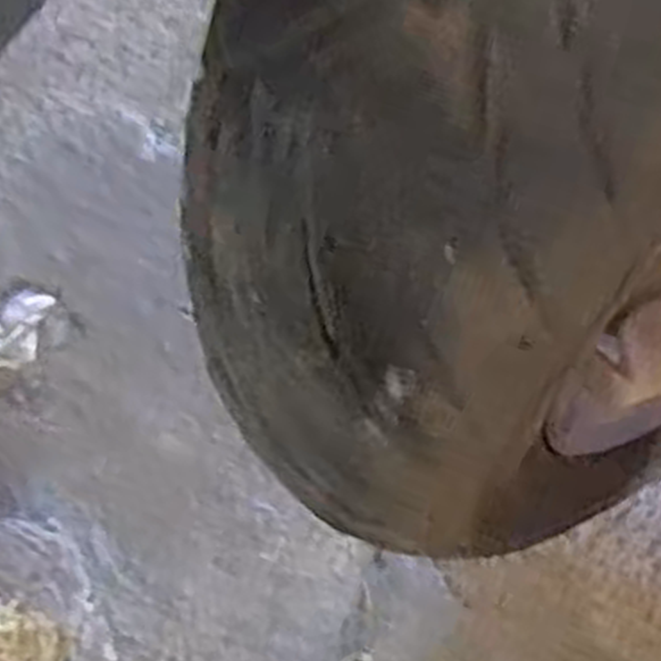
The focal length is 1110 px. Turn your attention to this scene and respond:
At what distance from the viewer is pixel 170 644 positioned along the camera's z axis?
2.014 feet

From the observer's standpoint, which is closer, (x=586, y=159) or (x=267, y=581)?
(x=586, y=159)

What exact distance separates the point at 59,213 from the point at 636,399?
1.395 ft

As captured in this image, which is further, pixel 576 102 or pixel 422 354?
pixel 422 354

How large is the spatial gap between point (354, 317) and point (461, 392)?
0.105 ft

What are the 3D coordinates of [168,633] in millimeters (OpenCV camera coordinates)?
(-90, 169, 617)

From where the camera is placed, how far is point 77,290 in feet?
2.372

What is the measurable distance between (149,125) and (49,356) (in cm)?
17.7

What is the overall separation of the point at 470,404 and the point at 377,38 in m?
0.092

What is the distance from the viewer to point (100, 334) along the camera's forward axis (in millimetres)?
705

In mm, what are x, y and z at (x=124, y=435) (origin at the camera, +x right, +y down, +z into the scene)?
(-124, 63, 672)

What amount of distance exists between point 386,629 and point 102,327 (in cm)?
26.2

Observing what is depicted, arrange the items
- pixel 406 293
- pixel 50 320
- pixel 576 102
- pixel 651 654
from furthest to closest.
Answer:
pixel 50 320 > pixel 651 654 > pixel 406 293 > pixel 576 102

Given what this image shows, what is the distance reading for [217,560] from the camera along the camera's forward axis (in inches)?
24.96

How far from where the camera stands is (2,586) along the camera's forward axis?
542mm

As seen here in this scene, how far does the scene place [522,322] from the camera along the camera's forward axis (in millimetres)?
237

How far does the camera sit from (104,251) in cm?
73.4

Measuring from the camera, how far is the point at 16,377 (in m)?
0.697

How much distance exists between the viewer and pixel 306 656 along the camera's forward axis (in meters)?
0.603

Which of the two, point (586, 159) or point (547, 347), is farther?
point (547, 347)

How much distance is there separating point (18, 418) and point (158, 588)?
142 mm

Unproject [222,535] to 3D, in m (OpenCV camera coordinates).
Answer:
(-0.062, 0.118, 0.640)

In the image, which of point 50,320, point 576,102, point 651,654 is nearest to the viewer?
point 576,102
